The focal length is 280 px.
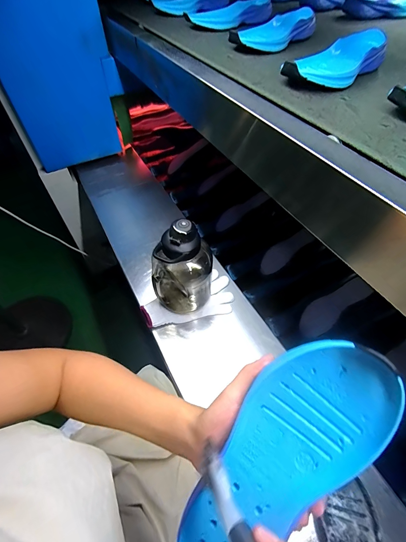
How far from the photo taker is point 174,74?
0.524 meters

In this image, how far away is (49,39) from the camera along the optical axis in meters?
0.839

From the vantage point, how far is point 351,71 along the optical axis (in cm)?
43.1

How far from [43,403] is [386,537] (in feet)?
1.777

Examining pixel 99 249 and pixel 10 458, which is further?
pixel 99 249

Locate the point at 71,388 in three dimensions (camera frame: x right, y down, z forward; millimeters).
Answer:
(-144, 128, 303)

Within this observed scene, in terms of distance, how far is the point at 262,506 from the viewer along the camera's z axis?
0.739 ft

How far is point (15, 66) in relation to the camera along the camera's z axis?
82.0 cm

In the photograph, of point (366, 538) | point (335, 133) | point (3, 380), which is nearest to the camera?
point (3, 380)

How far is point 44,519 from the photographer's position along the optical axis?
0.185 m

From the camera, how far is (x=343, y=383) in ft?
0.690

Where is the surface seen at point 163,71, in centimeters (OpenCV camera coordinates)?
(-8.2, -41.2, 55.5)

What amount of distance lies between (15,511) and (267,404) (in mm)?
184

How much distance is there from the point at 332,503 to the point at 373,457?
341 mm

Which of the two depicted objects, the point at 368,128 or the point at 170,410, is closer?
the point at 170,410

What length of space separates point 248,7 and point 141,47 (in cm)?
28.9

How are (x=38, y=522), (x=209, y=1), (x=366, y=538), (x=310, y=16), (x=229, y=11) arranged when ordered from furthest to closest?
(x=209, y=1), (x=229, y=11), (x=310, y=16), (x=366, y=538), (x=38, y=522)

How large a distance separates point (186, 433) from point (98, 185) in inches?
32.61

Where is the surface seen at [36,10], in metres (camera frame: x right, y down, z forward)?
(-0.463, -0.723, 0.735)

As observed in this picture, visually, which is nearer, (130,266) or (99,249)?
(130,266)

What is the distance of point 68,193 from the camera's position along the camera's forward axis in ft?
3.161

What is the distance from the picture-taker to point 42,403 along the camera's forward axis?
0.281 meters

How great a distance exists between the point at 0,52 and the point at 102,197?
1.533 ft
